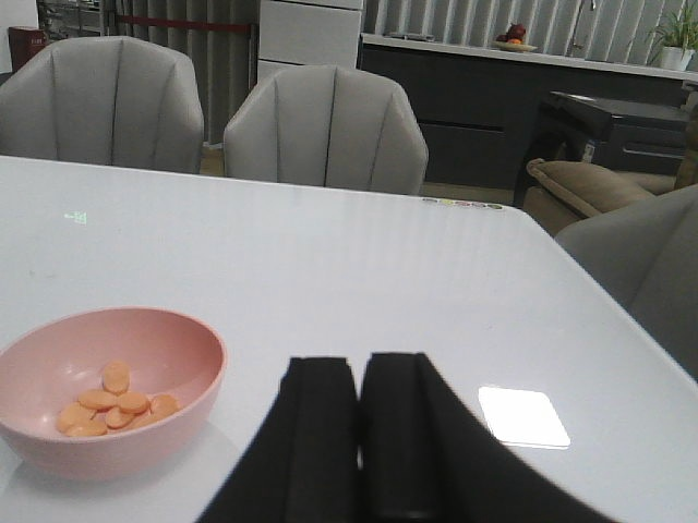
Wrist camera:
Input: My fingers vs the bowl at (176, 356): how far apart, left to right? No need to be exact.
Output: 13 centimeters left.
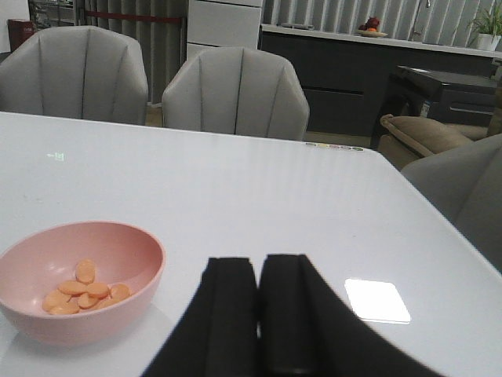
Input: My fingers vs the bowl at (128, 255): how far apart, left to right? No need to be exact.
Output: 13 centimeters left.
